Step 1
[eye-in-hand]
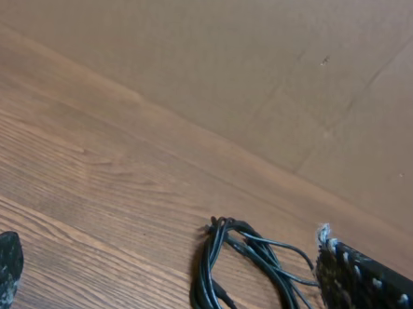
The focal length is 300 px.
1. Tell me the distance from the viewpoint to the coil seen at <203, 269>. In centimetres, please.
30.2 centimetres
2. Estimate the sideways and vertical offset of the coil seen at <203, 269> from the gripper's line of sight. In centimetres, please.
right 3.0 centimetres; down 17.4 centimetres
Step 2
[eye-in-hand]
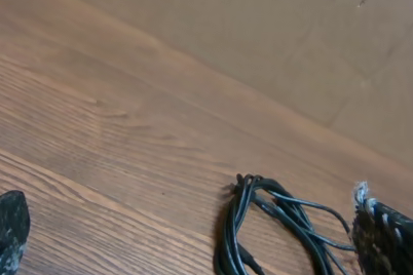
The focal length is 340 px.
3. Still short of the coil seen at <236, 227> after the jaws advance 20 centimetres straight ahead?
no
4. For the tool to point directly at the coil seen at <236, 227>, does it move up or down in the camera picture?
down
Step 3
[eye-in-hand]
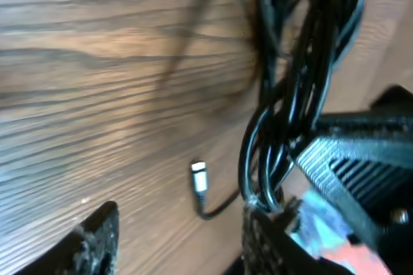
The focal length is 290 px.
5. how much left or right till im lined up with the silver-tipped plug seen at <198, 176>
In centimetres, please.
right 1.1 centimetres
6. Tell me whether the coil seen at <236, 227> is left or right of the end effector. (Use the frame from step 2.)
right
